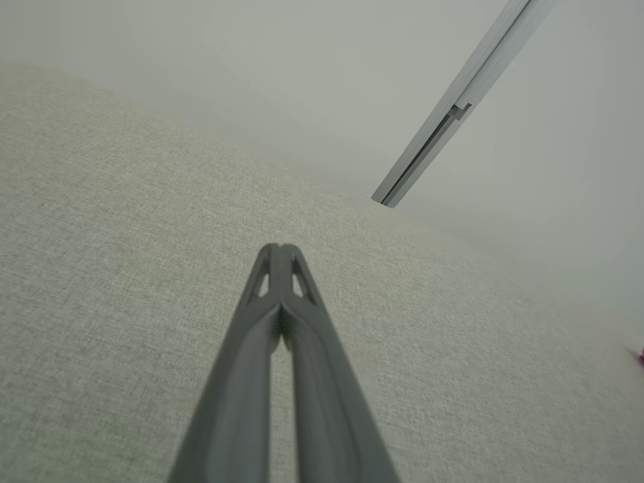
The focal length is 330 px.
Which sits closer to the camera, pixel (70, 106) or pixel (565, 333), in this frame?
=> pixel (70, 106)
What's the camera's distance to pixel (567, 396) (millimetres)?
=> 299 mm
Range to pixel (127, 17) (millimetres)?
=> 551 mm
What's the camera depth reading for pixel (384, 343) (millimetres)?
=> 238 mm
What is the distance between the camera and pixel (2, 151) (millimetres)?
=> 201 mm
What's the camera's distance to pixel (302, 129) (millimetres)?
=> 677 mm
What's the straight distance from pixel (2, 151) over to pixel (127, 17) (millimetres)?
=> 516 mm
